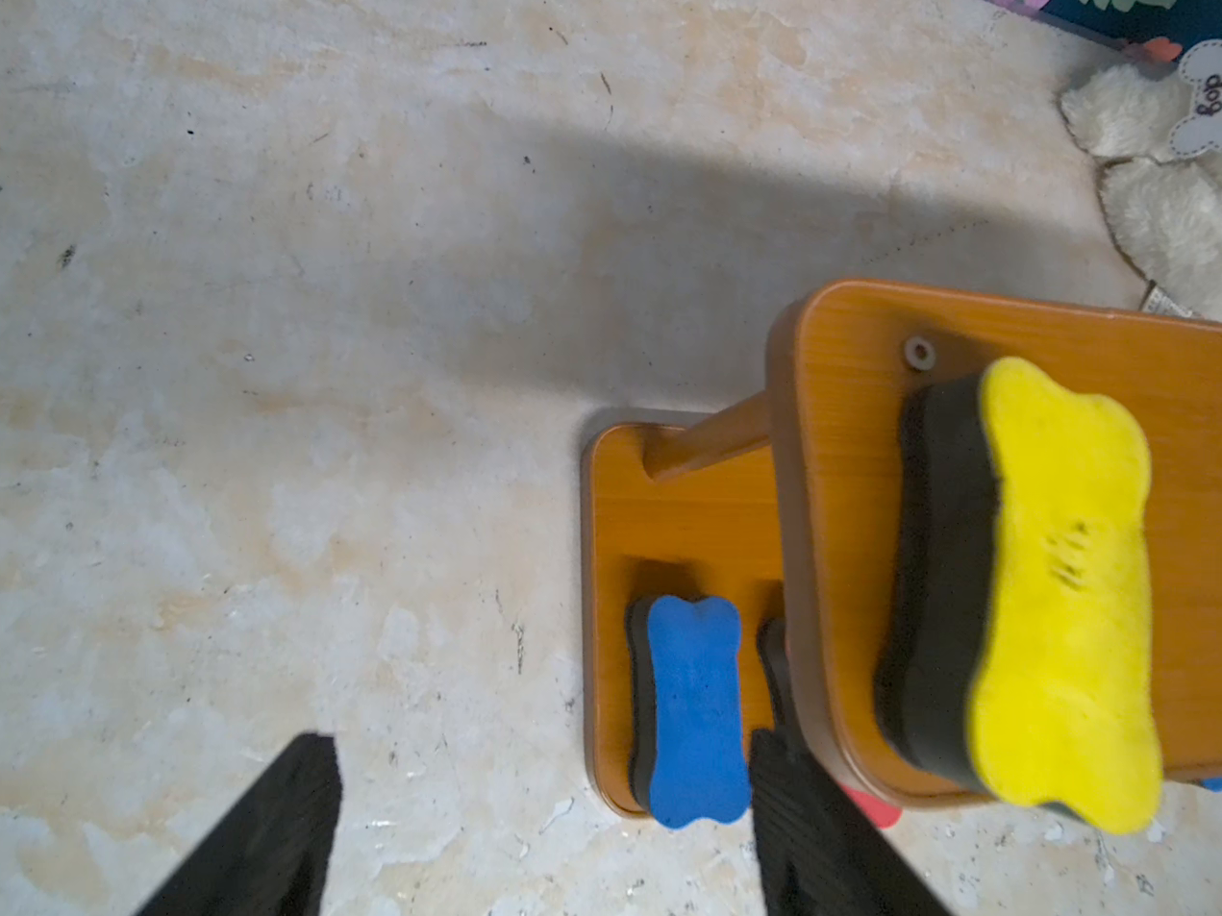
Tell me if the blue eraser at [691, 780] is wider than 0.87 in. yes
